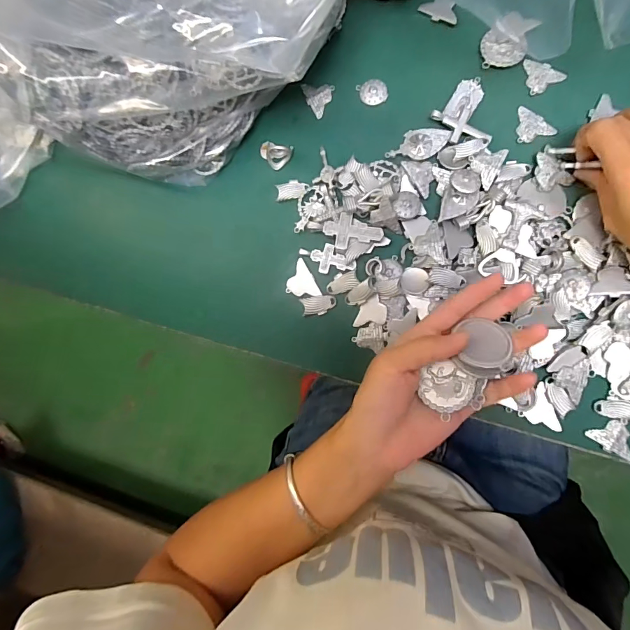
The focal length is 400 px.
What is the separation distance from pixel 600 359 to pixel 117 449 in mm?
1196

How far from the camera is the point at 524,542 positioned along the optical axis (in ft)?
1.208

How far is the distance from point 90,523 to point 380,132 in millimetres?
1125

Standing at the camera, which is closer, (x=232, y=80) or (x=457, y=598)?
(x=457, y=598)

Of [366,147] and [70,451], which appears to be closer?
[366,147]

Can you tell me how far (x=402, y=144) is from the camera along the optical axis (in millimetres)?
325

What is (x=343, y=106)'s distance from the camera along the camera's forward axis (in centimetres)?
33.7

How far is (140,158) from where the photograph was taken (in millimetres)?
320

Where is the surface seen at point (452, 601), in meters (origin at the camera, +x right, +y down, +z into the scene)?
(0.072, 0.147, 0.218)

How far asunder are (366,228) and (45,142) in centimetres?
31.8

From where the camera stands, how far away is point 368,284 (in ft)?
1.070

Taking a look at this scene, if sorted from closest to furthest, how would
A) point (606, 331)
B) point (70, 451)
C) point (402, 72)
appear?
point (606, 331), point (402, 72), point (70, 451)

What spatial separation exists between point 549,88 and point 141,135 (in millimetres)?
333

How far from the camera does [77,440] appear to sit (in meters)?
1.184

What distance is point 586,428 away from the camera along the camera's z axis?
0.308m

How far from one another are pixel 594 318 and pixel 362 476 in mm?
213

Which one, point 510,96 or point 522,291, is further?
point 510,96

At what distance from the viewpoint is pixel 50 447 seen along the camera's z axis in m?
1.199

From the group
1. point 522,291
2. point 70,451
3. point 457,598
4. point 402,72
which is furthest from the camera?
point 70,451

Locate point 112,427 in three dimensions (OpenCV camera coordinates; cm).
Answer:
(-55.9, 30.5, 117.7)

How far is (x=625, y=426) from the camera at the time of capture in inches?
11.88

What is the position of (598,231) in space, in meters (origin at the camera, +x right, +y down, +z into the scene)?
(0.221, -0.066, 0.294)

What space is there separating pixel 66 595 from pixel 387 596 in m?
0.195
